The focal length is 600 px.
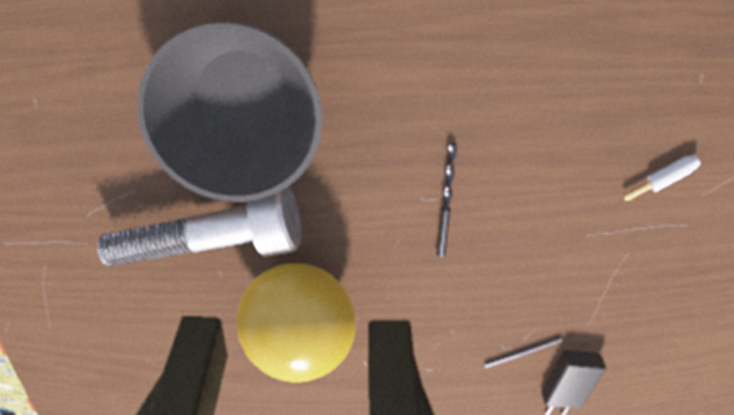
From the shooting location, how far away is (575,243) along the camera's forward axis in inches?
13.63

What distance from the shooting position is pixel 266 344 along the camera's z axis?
0.30 meters

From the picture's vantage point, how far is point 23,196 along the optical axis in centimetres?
33.7

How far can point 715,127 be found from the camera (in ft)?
1.01

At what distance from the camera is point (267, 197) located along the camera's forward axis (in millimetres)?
301

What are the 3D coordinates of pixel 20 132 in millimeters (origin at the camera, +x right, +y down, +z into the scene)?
(-205, -40, 315)

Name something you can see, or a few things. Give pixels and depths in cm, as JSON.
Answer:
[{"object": "ball", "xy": [295, 323], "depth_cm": 30.2}, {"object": "plug", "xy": [666, 176], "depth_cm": 31.4}, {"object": "bowl", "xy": [230, 111], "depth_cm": 30.3}, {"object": "bolt", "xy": [209, 231], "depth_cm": 31.2}]

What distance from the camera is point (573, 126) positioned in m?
0.31

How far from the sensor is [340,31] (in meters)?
0.28

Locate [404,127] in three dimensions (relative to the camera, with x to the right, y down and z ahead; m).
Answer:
(0.019, -0.041, 0.311)

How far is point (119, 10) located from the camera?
0.917 feet
